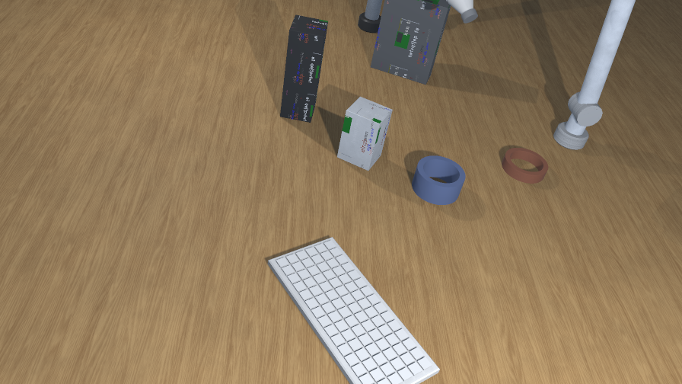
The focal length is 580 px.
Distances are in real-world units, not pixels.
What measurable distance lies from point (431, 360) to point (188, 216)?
0.487m

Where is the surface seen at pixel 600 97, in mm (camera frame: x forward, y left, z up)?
(1645, -734, 268)

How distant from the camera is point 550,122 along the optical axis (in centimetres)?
149.6

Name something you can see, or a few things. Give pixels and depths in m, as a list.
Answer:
- box (364, 132): 1.175 m
- keyboard (351, 317): 0.912 m

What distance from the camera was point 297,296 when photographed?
0.930m

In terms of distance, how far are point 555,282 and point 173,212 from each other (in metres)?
0.703

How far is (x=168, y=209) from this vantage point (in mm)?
1049

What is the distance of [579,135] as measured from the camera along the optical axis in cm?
140.2

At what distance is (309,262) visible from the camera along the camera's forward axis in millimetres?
984

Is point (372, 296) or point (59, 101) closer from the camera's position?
point (372, 296)

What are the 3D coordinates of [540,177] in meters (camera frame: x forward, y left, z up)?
(1.277, -0.436, 0.033)

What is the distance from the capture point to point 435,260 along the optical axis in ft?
3.475

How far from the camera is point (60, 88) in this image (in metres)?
1.272

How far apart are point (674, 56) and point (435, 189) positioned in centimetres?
130.4

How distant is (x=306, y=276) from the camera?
960 mm

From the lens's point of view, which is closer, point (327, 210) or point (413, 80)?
point (327, 210)

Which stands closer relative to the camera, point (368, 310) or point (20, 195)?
point (368, 310)

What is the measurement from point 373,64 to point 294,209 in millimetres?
613
